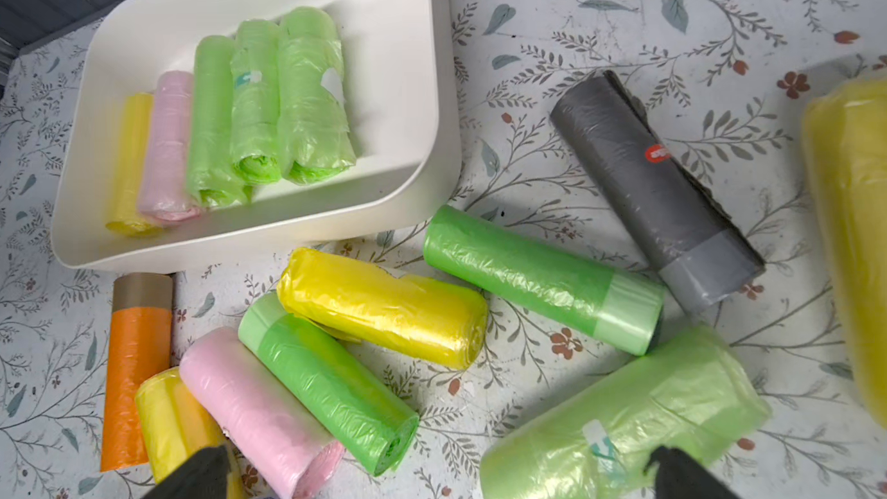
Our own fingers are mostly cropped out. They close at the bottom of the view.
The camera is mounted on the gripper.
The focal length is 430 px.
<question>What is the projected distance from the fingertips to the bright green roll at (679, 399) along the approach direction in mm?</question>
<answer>About 93 millimetres along the axis.</answer>
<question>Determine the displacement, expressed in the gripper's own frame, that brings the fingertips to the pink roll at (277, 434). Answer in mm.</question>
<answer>It's 111 millimetres to the left, 152 millimetres down and 134 millimetres forward in the gripper's frame.</answer>
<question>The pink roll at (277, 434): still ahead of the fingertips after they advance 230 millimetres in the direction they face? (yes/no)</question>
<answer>no</answer>
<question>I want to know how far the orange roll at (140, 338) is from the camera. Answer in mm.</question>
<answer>Around 366 millimetres.</answer>
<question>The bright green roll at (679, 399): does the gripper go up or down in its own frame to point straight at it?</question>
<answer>Shift down.</answer>
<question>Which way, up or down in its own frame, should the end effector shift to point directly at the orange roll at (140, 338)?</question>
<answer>It's down.</answer>
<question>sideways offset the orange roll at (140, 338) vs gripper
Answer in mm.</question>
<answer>Probably 259 millimetres to the left.</answer>
